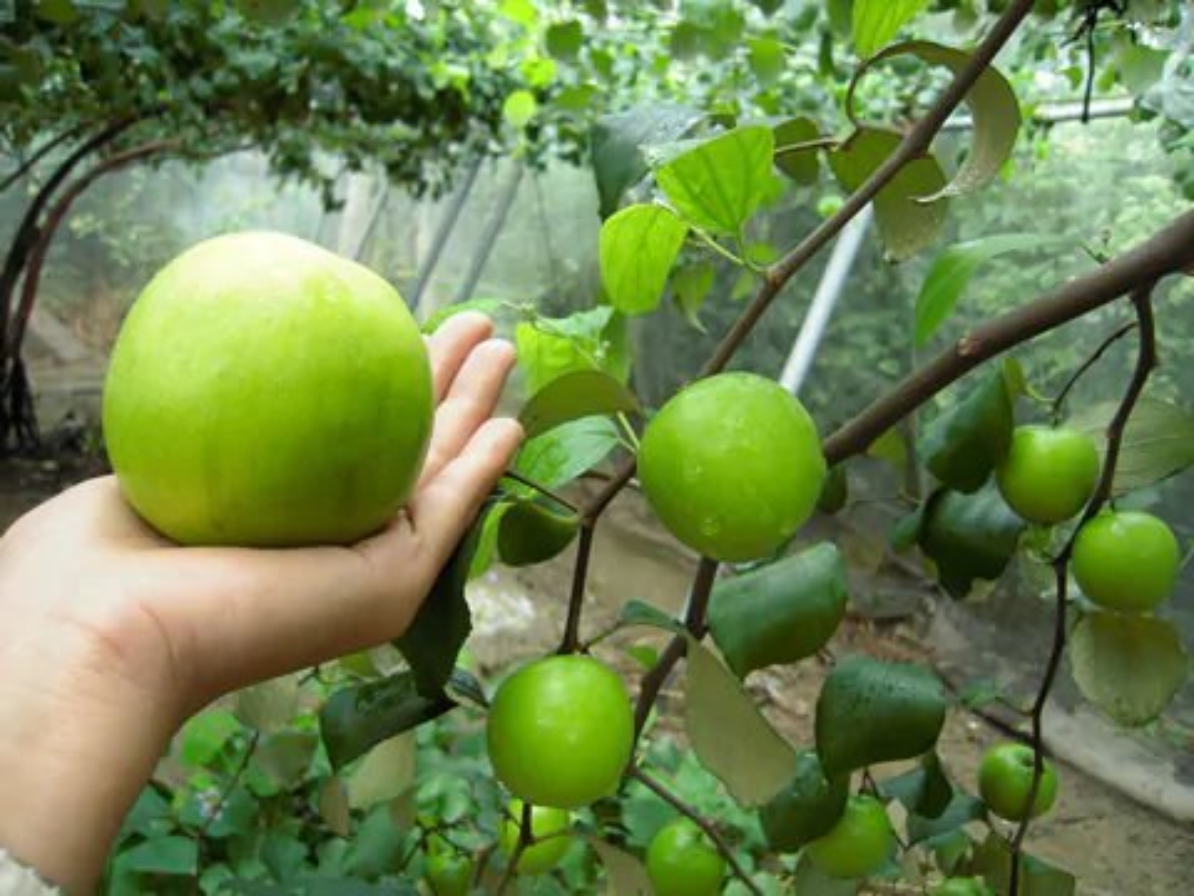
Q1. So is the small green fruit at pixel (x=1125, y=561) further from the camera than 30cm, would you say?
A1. Yes.

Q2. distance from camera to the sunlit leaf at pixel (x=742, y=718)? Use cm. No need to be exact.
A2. 50cm.

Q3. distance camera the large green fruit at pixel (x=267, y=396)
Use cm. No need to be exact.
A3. 46cm.

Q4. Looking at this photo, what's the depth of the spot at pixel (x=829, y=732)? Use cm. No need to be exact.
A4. 54cm.

